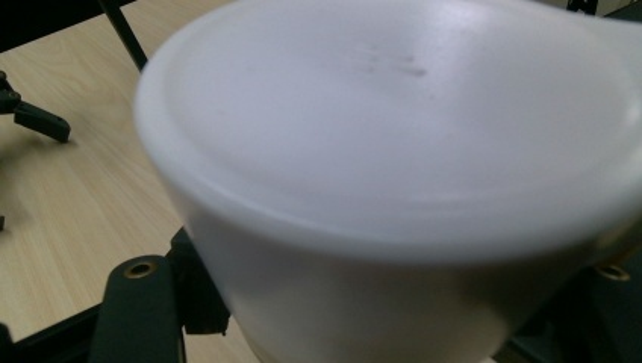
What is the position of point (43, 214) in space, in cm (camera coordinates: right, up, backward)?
(-19.7, -2.3, -23.2)

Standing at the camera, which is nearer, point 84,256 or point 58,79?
point 84,256

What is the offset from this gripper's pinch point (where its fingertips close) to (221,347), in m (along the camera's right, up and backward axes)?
(-0.058, -0.077, -0.052)

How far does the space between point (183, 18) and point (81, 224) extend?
321mm

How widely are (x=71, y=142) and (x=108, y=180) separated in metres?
0.070

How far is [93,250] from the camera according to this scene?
0.209m

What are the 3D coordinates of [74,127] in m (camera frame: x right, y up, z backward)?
(-0.221, 0.048, -0.294)

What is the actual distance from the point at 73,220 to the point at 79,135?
3.94 inches

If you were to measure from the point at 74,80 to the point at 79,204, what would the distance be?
0.189m

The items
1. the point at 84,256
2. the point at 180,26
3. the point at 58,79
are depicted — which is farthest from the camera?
the point at 180,26

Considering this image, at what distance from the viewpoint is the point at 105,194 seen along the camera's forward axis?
239mm

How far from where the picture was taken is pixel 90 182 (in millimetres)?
249

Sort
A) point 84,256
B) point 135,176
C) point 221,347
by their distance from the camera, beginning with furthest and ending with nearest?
point 135,176
point 84,256
point 221,347

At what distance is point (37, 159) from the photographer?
10.60 inches

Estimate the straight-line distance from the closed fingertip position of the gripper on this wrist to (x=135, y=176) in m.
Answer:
0.203

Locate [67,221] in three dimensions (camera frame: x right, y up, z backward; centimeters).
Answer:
(-17.5, -2.8, -22.6)

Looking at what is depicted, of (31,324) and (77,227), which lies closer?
(31,324)

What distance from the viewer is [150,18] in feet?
1.440

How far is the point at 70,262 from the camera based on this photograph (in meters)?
0.204

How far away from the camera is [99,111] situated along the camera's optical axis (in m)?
0.309

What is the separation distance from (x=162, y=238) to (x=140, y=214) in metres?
0.030

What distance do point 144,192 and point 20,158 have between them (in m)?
0.131

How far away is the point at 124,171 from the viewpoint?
253 mm

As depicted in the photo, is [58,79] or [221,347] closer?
[221,347]

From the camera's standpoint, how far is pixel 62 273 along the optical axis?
20.0cm

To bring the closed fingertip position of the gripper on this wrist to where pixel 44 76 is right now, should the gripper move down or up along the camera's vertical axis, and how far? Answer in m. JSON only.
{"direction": "up", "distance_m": 0.121}
